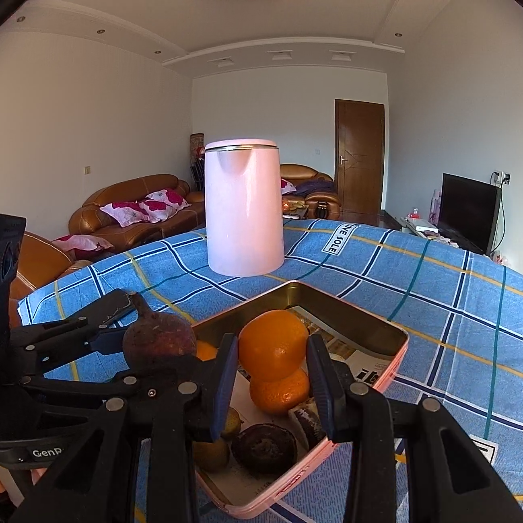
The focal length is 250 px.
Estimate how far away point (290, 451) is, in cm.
12.6
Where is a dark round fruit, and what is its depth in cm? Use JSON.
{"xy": [266, 449], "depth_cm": 12.7}
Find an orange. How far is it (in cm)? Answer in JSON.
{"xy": [272, 340], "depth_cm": 11.3}
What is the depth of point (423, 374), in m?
0.196
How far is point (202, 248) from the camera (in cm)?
46.9
